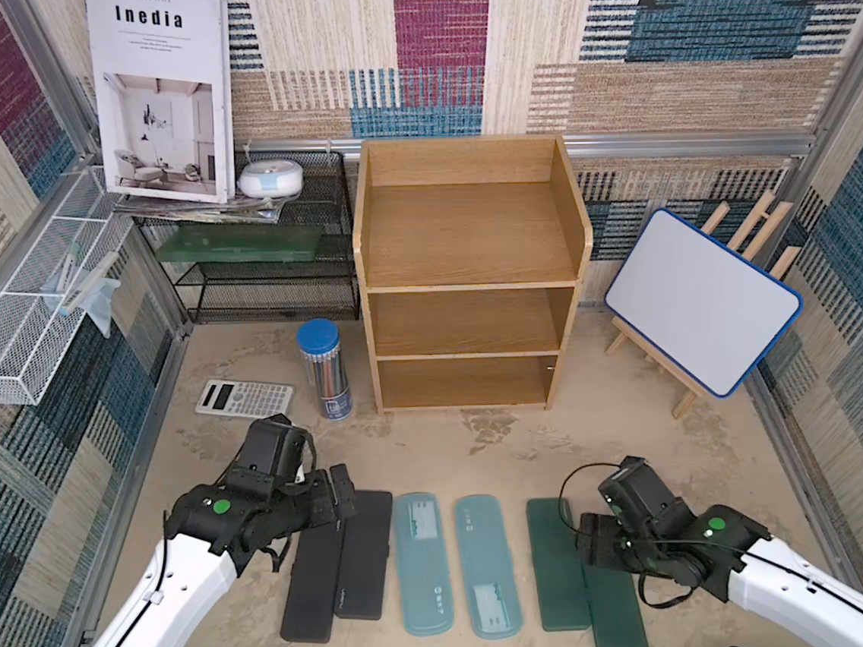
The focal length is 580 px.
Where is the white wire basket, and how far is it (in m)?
(10, 358), 0.713 m
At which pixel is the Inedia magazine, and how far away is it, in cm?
(165, 54), 77.5 cm
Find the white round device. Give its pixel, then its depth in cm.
(270, 178), 88.7 cm
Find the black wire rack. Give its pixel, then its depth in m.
(287, 269), 1.182 m
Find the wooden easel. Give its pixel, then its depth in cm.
(773, 219), 88.4 cm
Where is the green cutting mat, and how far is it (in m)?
(189, 241), 1.013 m
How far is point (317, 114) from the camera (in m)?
0.925
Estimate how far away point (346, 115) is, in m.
0.927
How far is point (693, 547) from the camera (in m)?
0.566
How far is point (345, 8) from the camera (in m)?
0.804
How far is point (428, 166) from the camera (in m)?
0.952
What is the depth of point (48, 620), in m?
0.843
